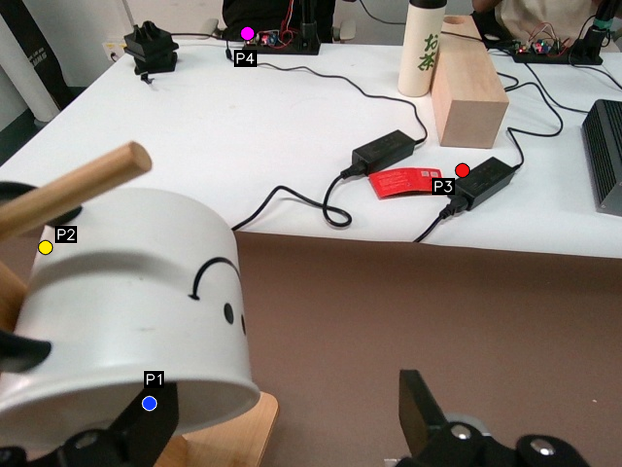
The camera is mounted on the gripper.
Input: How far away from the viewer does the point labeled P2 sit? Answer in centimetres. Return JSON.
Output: {"result_cm": 14.9}
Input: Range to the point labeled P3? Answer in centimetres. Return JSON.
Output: {"result_cm": 63.8}
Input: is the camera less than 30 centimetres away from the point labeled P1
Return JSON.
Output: {"result": true}
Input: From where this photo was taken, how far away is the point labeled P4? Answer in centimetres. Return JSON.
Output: {"result_cm": 128.3}
